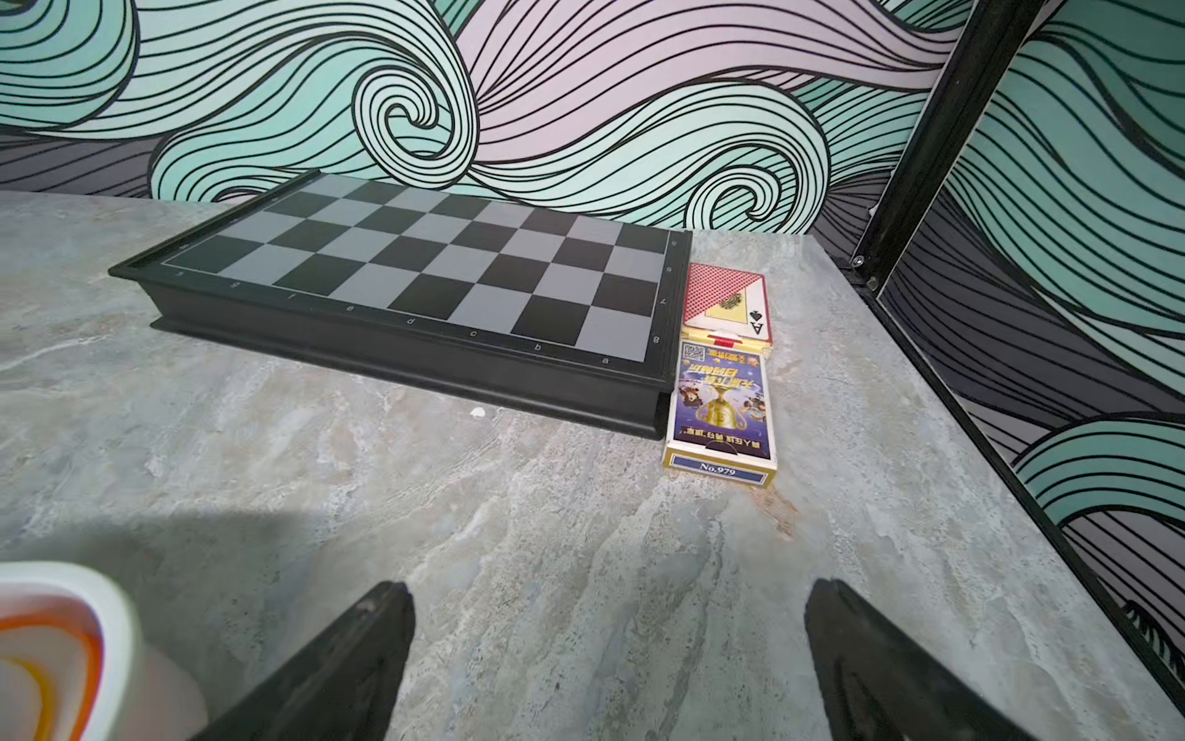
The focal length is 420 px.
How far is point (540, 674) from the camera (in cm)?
16.5
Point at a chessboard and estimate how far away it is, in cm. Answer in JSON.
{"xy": [516, 304], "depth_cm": 26.6}
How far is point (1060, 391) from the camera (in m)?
0.29
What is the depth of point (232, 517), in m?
0.20
